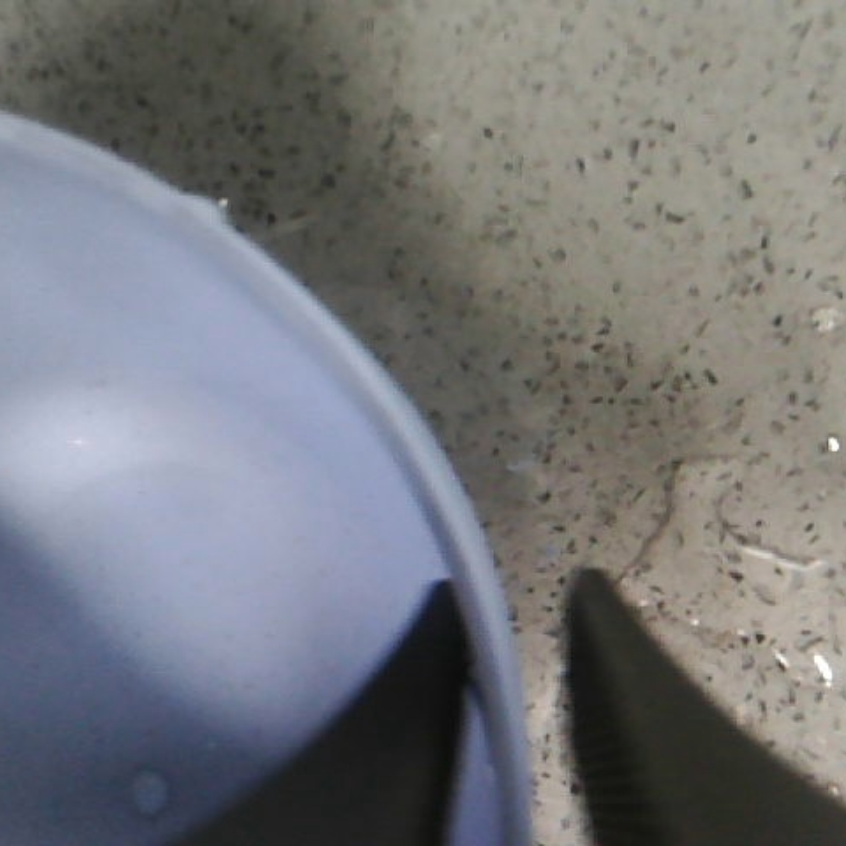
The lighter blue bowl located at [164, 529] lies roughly 3 in from the fingertips.
